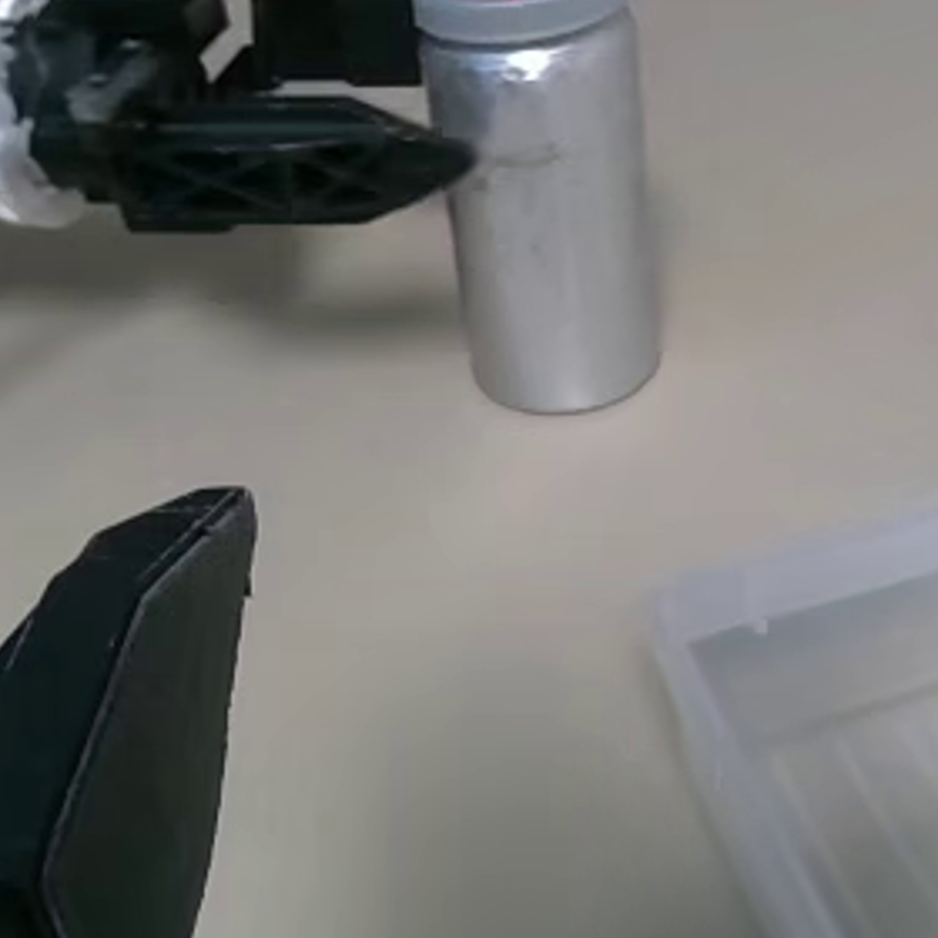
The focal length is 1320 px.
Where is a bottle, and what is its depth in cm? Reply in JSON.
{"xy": [524, 15], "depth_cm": 28.9}
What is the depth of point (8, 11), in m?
0.309
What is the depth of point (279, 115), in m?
0.305
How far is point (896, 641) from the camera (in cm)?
25.7
